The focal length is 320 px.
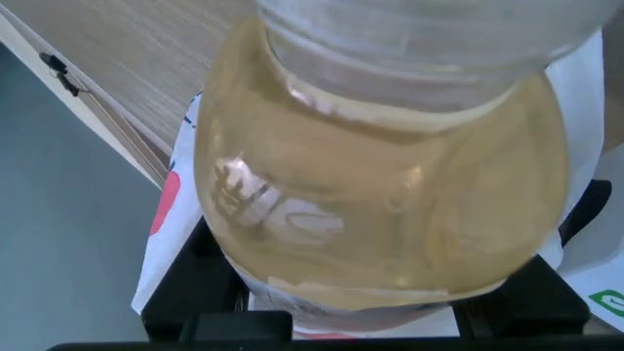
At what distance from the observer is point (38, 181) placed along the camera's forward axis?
108.1 cm

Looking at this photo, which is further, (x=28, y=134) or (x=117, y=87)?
(x=28, y=134)

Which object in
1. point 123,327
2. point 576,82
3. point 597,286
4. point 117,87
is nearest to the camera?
point 597,286

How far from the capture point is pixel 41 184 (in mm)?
1076

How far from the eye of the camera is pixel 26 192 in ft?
3.476

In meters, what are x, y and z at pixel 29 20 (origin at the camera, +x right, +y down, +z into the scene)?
(-0.311, -0.173, 0.351)

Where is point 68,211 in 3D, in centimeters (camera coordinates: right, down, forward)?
(-77.8, 10.8, 101.8)

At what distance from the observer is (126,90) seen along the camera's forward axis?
0.289m

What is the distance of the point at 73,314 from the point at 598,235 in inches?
43.11

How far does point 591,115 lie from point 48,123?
1.584 meters

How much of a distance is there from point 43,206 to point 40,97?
0.561 m

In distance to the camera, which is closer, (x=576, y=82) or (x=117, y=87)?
(x=576, y=82)

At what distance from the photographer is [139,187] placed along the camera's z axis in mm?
1065

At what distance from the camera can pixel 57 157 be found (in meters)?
1.137

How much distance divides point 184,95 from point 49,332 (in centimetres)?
93.3

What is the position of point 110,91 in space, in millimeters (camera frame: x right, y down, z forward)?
(-183, -78, 289)

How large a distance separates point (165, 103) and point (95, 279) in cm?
86.0

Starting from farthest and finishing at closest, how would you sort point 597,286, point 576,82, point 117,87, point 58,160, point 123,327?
point 58,160, point 123,327, point 117,87, point 576,82, point 597,286

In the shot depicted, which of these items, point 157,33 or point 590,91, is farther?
point 157,33

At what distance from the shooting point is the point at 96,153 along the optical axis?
45.17 inches

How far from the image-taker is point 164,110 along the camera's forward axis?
0.275 meters

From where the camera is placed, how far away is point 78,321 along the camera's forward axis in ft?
2.762

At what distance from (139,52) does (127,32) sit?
3.9 cm
